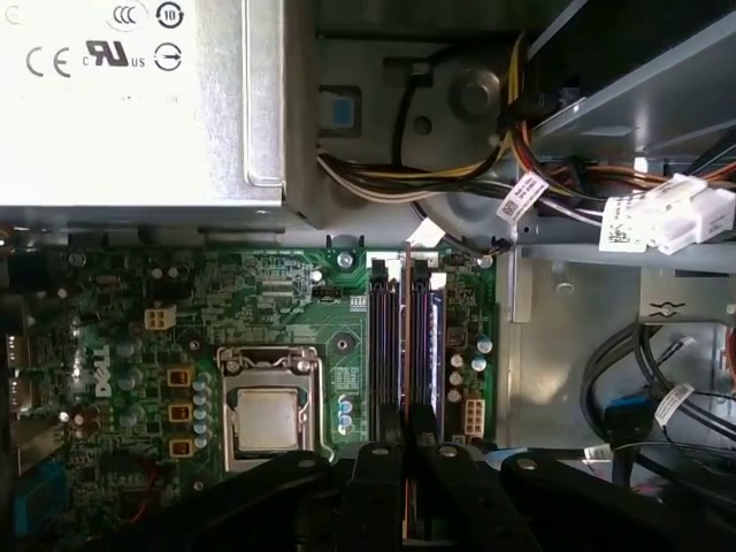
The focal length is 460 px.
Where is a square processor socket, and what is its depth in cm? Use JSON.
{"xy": [267, 413], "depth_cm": 23.0}
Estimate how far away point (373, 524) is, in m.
0.079
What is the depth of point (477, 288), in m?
0.239
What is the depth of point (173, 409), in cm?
22.7
